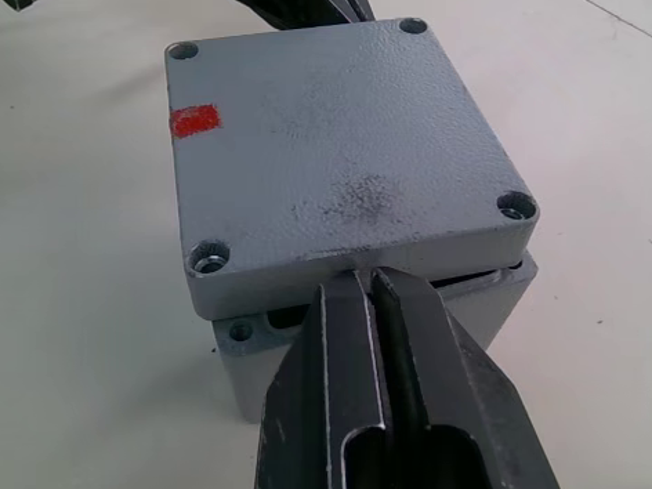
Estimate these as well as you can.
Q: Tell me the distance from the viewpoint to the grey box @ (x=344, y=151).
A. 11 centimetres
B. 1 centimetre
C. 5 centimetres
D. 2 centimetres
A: A.
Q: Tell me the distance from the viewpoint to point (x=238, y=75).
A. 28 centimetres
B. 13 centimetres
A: B.
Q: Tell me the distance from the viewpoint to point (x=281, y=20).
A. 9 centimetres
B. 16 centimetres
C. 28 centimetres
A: B.
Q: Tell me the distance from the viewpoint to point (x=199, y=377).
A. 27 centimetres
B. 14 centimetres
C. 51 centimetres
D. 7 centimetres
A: B.
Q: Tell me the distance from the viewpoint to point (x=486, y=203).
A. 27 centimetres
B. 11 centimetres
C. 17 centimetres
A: B.
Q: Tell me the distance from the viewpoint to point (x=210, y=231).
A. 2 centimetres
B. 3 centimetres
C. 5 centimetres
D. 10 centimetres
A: D.
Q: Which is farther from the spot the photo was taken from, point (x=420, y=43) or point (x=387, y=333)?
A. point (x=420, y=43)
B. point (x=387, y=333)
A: A.
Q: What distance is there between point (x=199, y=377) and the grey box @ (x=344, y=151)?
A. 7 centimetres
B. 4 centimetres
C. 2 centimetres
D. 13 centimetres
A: A.
